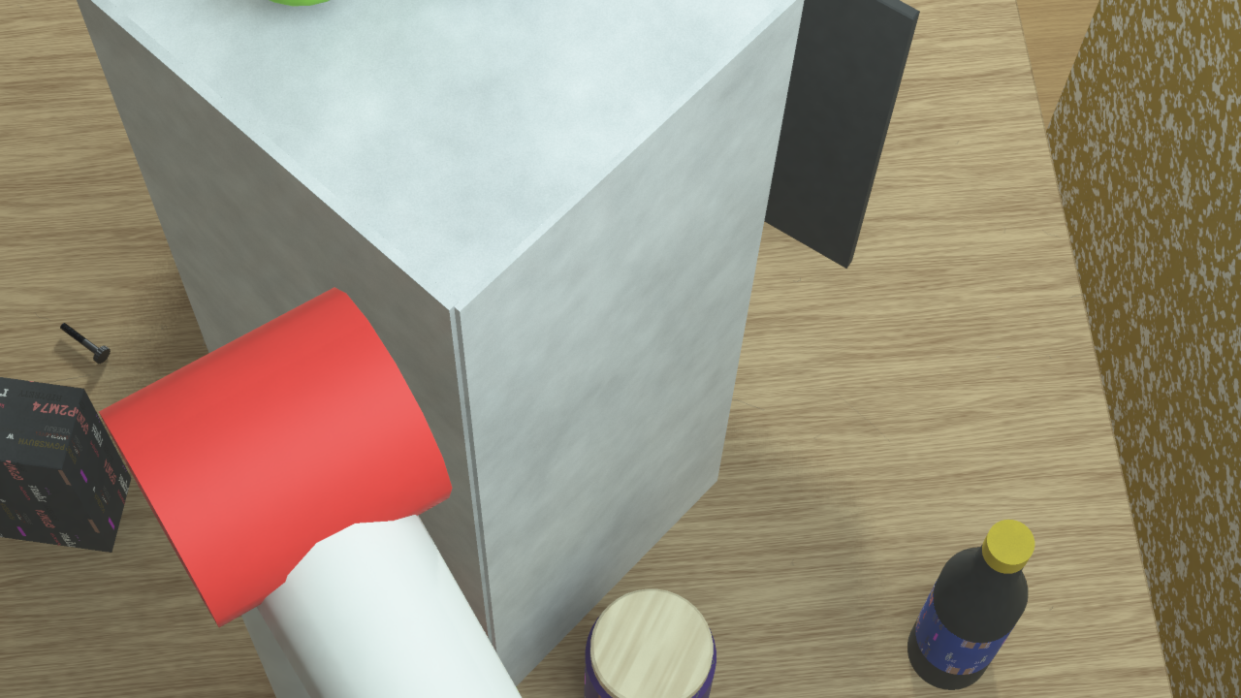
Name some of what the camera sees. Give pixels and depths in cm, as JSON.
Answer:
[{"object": "bolt", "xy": [97, 351], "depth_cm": 154.8}]

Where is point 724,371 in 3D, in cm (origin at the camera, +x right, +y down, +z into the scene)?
(6.8, 1.5, 132.6)

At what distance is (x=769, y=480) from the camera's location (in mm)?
1531

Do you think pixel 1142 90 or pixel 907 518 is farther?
pixel 1142 90

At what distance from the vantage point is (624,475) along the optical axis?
1.301m

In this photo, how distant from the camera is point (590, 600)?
1.464m

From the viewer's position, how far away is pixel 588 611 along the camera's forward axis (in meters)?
1.479

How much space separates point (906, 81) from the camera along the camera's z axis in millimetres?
1686

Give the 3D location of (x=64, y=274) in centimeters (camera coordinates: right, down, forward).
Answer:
(-43.5, -5.8, 159.1)

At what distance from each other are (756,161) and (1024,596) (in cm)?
41.8

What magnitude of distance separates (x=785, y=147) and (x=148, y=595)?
1.850ft

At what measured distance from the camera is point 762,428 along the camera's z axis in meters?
1.549

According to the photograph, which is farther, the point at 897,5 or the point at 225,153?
the point at 897,5

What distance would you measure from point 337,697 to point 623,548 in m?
0.733

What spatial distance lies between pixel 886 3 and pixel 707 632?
42.2 centimetres

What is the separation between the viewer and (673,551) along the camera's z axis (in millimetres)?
1505

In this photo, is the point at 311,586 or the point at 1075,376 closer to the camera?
the point at 311,586

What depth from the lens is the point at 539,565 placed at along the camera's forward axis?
1.283m
